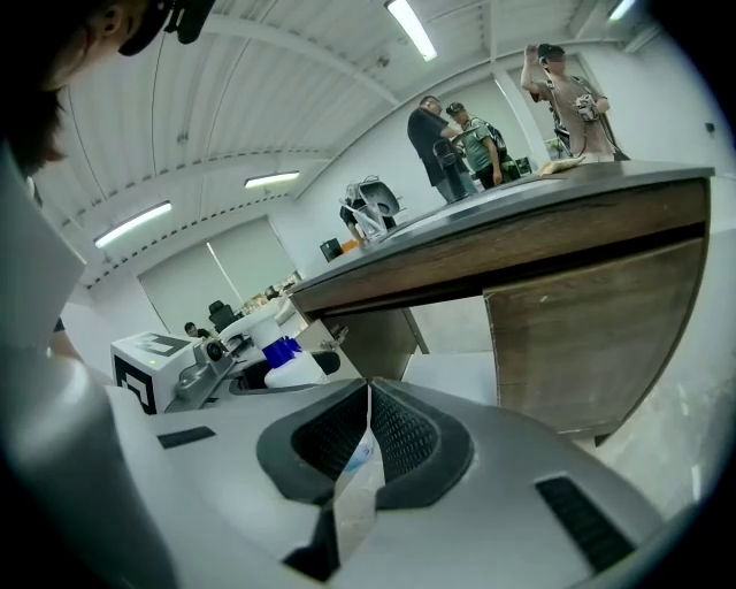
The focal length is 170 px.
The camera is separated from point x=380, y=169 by 126 inches.
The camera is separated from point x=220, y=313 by 115 inches.
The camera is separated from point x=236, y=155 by 74 inches.
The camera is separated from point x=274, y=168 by 110 inches.
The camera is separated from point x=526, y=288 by 6 inches.
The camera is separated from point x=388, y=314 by 27 inches.
